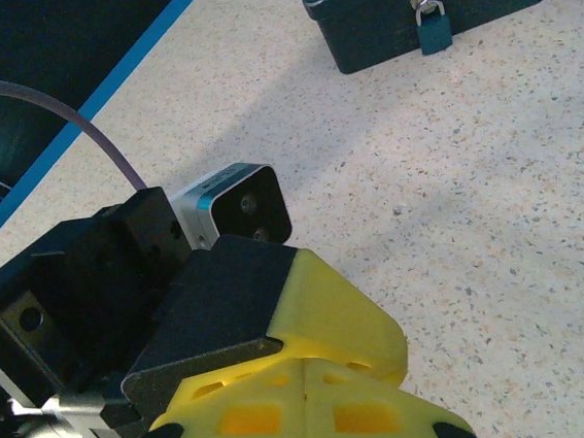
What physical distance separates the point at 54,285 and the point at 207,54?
44.2cm

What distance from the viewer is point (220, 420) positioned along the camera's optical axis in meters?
0.07

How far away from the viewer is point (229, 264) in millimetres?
124

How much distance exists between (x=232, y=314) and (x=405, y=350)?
0.160ft

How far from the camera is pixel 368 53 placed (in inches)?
13.46

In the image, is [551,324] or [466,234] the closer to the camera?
[551,324]

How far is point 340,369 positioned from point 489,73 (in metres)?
0.29

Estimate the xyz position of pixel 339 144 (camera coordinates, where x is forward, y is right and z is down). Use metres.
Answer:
(0.329, 0.039, -0.060)

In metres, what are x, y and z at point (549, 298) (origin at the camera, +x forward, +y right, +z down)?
(0.210, 0.138, 0.043)

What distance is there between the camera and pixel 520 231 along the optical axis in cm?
23.3

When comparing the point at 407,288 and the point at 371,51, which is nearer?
the point at 407,288

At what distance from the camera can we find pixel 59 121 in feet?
1.98

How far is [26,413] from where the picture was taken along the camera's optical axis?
12.3 cm

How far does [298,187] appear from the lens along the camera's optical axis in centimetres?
32.8

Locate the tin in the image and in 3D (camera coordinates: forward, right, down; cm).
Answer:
[371, 25], at (31.8, 6.2, -15.2)

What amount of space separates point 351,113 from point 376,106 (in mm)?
21

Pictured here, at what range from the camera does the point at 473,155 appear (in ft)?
0.89

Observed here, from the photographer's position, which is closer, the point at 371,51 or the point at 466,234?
the point at 466,234
